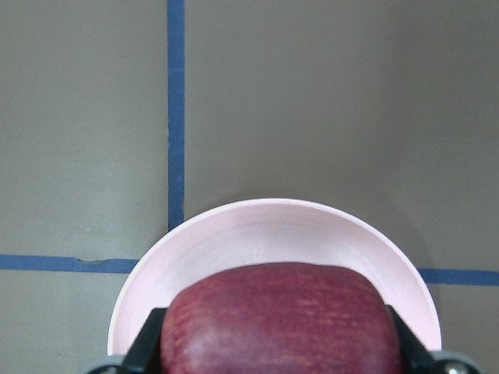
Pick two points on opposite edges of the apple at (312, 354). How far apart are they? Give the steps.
Physical size ≈ 6.3 cm
Opposite edges: (161, 354), (399, 354)
Size in the image = 399 - 161 = 238 px
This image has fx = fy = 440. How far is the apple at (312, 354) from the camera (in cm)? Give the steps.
Depth = focal length × physical size / size in the image = 440 × 6.3 / 238 = 11.6 cm
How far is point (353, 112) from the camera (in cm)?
25.3
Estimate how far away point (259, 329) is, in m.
0.109
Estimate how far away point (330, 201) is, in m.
0.264
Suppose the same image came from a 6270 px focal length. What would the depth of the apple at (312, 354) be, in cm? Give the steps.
Depth = focal length × physical size / size in the image = 6270 × 6.3 / 238 = 166.0 cm
